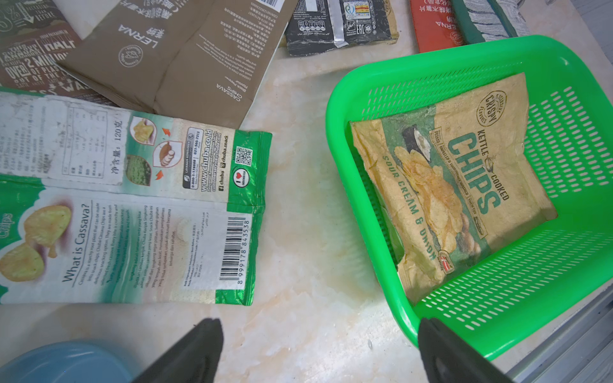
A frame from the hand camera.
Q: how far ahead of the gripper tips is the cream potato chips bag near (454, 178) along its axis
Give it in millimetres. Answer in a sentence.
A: Looking down the gripper's axis, the fingertips are behind the cream potato chips bag near (454, 178) by 202 mm.
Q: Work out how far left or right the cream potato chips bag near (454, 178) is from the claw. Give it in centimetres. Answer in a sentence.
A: The off-center distance of the cream potato chips bag near (454, 178) from the gripper centerline is 18.7 cm right.
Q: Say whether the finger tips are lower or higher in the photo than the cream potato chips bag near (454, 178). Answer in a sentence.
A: The finger tips are lower in the photo.
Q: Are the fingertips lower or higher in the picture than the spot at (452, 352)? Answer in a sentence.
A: In the picture, the fingertips appear higher than the spot at (452, 352).
